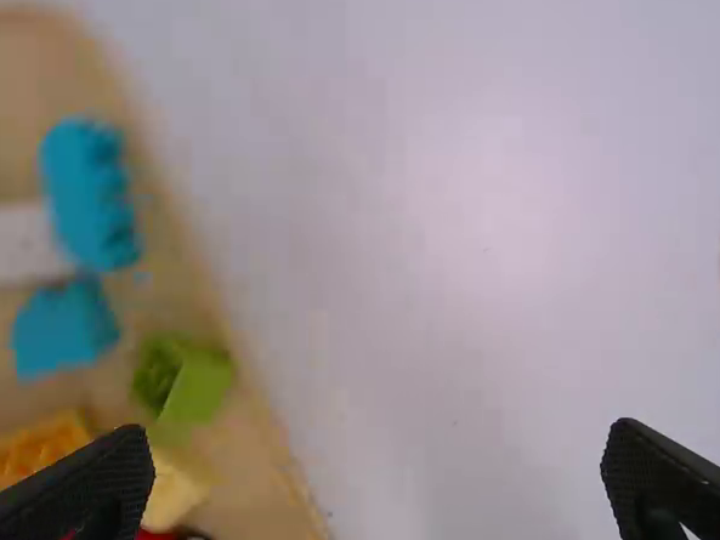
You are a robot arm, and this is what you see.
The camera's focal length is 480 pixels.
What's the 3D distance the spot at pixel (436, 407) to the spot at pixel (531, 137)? about 15 centimetres
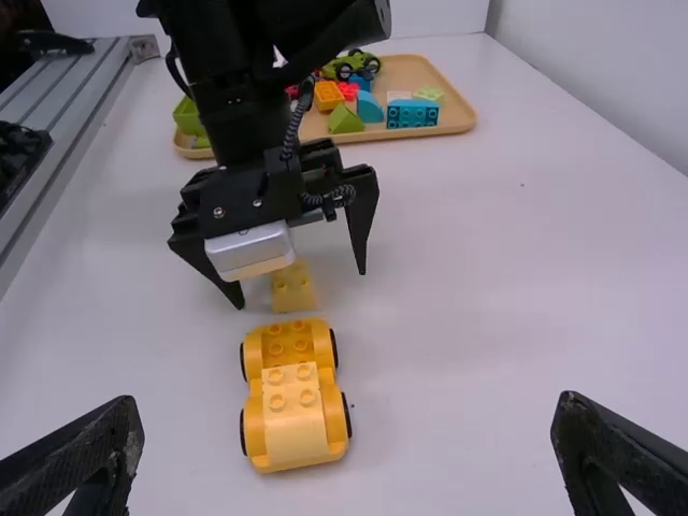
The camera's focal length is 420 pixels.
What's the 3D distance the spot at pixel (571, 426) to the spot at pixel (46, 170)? about 51 centimetres
